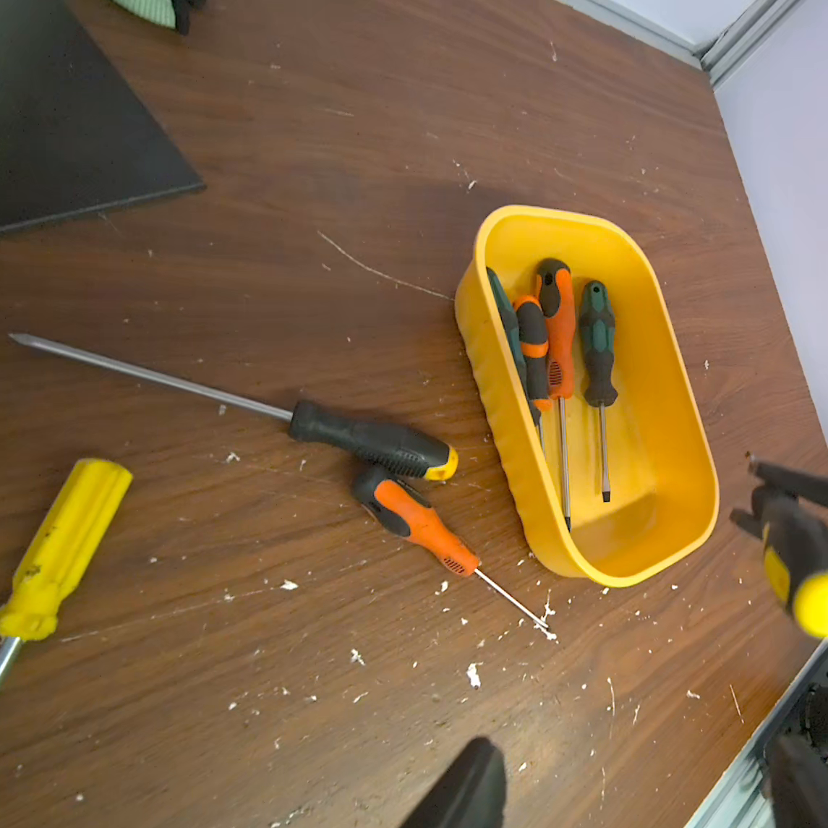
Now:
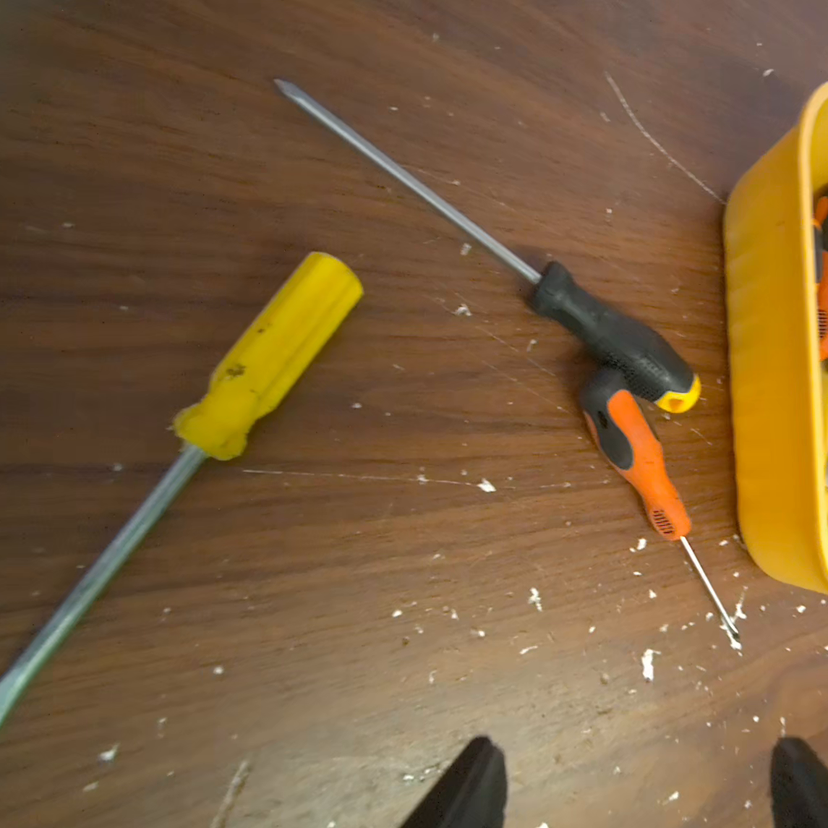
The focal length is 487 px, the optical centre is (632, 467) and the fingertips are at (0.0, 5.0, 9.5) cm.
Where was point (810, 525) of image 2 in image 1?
[556, 536]
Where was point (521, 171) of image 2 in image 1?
[258, 332]
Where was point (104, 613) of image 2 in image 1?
out of view
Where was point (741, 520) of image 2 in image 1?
[528, 541]
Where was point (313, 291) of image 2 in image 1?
[87, 489]
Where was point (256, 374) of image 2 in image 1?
[52, 568]
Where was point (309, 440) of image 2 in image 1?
[116, 599]
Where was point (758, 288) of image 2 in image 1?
[487, 367]
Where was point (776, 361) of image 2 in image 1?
[512, 420]
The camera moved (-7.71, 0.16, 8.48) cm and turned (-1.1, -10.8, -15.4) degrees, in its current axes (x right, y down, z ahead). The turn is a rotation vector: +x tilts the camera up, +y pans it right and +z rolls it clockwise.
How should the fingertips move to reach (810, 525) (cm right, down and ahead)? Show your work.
Same point in image 1: (556, 536)
Lens distortion: small
Without the rotation = (556, 536) rotated by (1.1, 10.8, 15.4) degrees = (633, 516)
Shift in x = 633 - 810 = -177 px
Pixels from centre = 633 - 632 = 1 px
Depth = (focal length * move right - pixels from centre * move ahead) / shift = (487 * (-7.71) - 1 * 8.48) / (-177) = (-3754.77 - 8.48) / (-177) = -3763.25 / (-177) = 21.3 cm
Right of the camera ≈ 7.7 cm
Down from the camera ≈ 2.3 cm
Offset = (right, down, depth) - fingertips = (7.7, 2.3, 21.3) - (0.0, 5.0, 9.5) = (7.7, -2.7, 11.8) cm
Is that point where the fingertips would close? no
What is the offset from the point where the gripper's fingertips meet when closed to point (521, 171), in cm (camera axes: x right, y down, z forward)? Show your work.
Same point in image 1: (258, 332)
Lens distortion: small
Without the rotation = (258, 332) rotated by (1.1, 10.8, 15.4) degrees = (427, 263)
Shift in x = 427 - 521 = -94 px
Pixels from centre = 427 - 632 = -205 px
Depth = (focal length * move right - pixels from centre * move ahead) / shift = (487 * (-7.71) - (-205) * 8.48) / (-94) = (-3754.77 - (-1738.4)) / (-94) = -2016.37 / (-94) = 21.5 cm
Right of the camera ≈ -4.9 cm
Down from the camera ≈ -12.3 cm
Offset = (right, down, depth) - fingertips = (-4.9, -12.3, 21.5) - (0.0, 5.0, 9.5) = (-4.9, -17.3, 12.0) cm
Is that point where the fingertips would close? no
